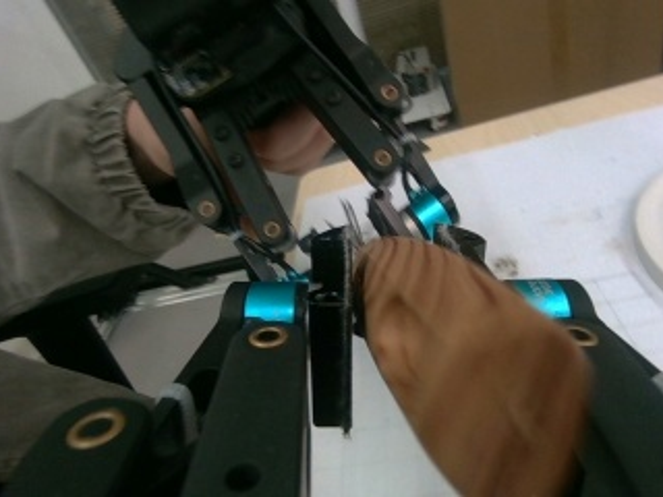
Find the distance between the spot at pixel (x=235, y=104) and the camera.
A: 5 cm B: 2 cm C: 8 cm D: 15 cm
D
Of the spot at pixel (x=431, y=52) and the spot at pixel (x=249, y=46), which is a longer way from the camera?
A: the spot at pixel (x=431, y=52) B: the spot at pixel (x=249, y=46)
A
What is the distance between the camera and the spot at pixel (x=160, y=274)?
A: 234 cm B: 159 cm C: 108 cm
B
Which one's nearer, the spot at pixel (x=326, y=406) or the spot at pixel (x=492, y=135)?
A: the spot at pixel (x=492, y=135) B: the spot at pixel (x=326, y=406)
B
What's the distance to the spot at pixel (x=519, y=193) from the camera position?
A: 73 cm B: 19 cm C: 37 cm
C
